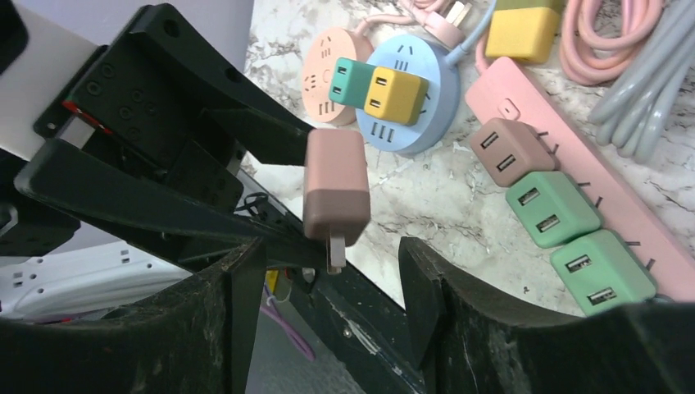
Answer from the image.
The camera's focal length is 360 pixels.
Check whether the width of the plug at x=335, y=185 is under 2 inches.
Yes.

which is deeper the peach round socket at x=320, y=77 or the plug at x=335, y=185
The peach round socket.

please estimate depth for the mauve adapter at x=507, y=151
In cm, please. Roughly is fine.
21 centimeters.

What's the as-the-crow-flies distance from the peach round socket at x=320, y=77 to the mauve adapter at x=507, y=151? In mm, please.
275 millimeters.

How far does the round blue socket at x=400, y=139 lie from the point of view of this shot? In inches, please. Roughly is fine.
13 inches.

